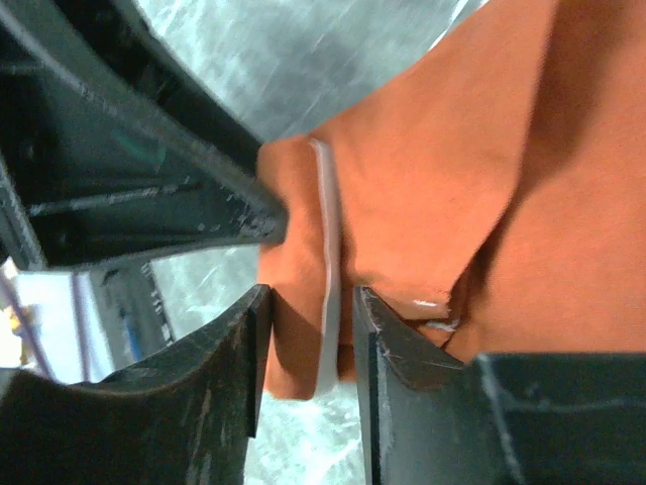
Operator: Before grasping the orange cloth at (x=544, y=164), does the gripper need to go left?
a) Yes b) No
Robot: b) No
